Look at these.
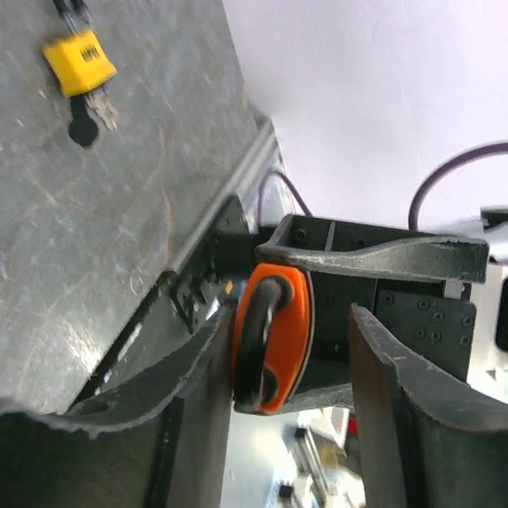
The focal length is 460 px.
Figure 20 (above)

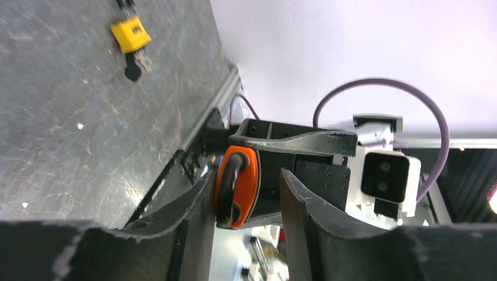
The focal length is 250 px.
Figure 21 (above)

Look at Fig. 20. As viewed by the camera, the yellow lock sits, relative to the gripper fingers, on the left.
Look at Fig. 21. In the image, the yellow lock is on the left.
